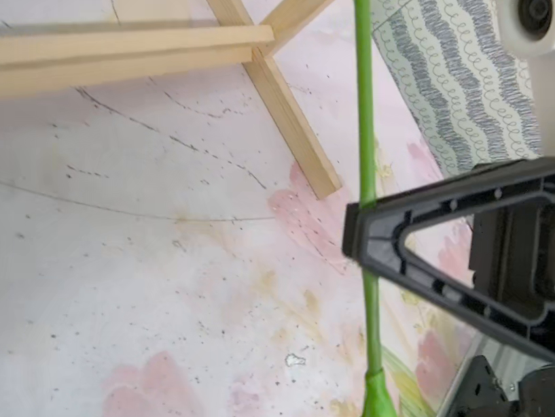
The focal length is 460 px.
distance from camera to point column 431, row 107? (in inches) From the lens, point column 431, row 107 is about 25.8 inches away.
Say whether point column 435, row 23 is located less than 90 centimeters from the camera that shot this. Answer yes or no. Yes
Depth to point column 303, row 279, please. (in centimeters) In this image, the depth of point column 303, row 279 is roughly 38.0 centimeters.
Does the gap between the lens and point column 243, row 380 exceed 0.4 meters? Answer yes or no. No
